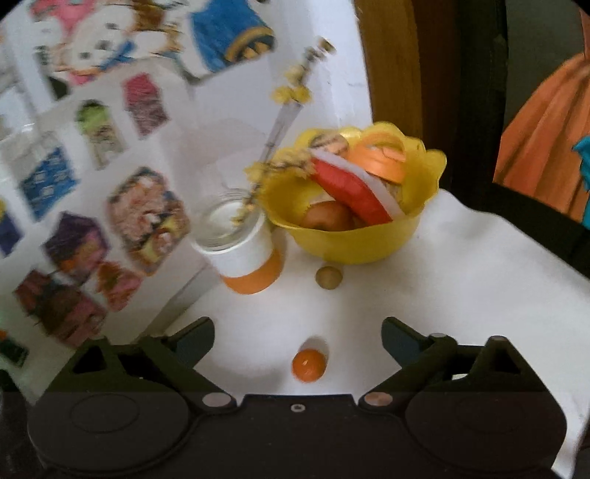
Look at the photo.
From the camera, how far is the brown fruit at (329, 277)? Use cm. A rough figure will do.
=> 30 centimetres
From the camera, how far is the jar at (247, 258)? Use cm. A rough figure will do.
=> 28 centimetres
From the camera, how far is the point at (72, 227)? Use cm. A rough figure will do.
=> 19 centimetres
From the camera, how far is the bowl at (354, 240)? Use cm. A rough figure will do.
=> 25 centimetres
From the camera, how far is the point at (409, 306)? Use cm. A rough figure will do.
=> 27 centimetres
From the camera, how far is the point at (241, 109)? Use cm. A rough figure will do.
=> 28 centimetres
